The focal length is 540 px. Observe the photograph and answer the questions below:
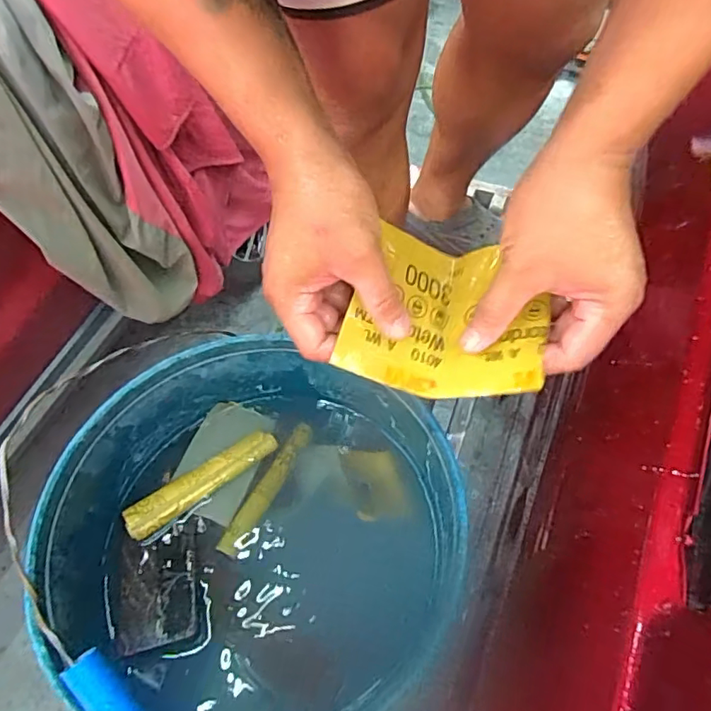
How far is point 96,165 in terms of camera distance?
981 millimetres

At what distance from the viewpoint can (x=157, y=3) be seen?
0.982ft

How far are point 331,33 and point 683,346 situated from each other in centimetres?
33.9

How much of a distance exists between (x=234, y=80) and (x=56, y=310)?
955 millimetres

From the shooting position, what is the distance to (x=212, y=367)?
0.476 m

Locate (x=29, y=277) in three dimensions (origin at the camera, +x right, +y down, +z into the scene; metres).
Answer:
(-0.629, -0.151, 1.034)

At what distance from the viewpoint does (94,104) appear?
0.907 metres

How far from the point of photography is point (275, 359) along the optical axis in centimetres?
47.6

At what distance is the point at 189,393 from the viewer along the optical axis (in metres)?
0.490

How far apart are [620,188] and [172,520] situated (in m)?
0.427

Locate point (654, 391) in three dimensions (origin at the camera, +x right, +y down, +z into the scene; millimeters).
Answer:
(216, 26, 389)

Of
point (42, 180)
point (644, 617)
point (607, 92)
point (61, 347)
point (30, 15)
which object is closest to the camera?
point (607, 92)

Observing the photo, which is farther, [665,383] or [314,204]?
[665,383]

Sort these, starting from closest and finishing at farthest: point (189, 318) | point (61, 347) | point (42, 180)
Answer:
point (42, 180) → point (61, 347) → point (189, 318)

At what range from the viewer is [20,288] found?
3.338ft

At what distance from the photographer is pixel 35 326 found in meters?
1.055

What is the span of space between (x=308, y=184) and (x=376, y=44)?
0.470 feet

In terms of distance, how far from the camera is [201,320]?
180.4 cm

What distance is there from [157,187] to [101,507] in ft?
2.664

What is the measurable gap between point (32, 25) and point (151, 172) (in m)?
0.303

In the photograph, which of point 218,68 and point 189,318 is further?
point 189,318

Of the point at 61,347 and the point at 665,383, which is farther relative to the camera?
the point at 61,347

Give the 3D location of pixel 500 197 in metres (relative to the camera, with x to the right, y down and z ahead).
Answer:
(0.271, -0.297, 1.007)
